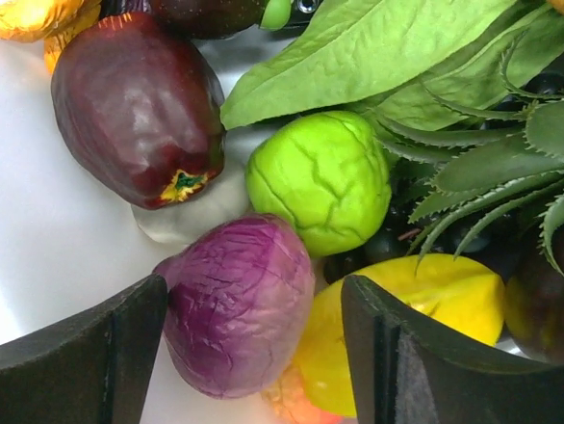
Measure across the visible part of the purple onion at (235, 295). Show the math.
Actual size ≈ 6.0 cm
Edge pixels: (214, 229), (266, 386)
Apparent size = √((266 − 214)² + (386 − 229)²) = 165 px
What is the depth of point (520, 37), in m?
0.163
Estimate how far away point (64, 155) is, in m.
0.186
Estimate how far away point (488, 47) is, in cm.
16.2
